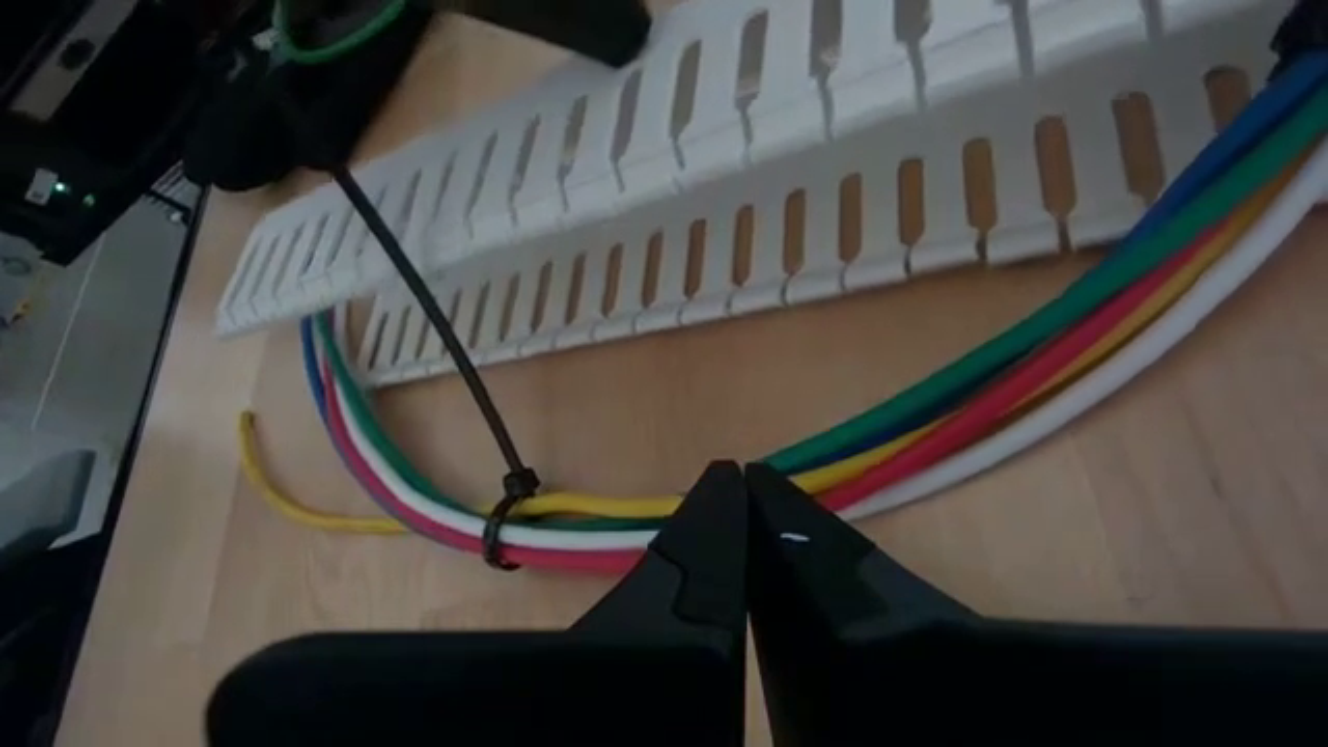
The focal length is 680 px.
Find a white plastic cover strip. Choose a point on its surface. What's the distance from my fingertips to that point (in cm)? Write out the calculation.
Where the fingertips would meet: pixel (732, 492), depth: about 10.9 cm
White plastic cover strip: pixel (708, 142), depth: about 13.4 cm
Forward = object depth - fingertip depth = 13.4 - 10.9 = 2.5 cm
Right of the fingertips: about -0.2 cm
Down from the fingertips: about -6.5 cm
Total distance = sqrt(forward^2 + right^2 + down^2) = sqrt(2.5^2 + (-0.2)^2 + (-6.5)^2) = 7.0 cm
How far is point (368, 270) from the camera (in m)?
0.19
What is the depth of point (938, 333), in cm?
14.0
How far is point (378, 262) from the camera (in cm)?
18.4
